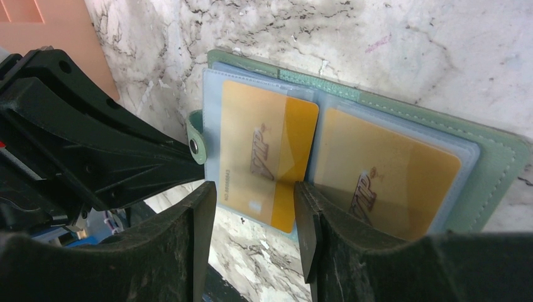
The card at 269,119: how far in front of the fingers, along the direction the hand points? 2.4 cm.
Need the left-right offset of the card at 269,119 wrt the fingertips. 0.7 cm to the right.
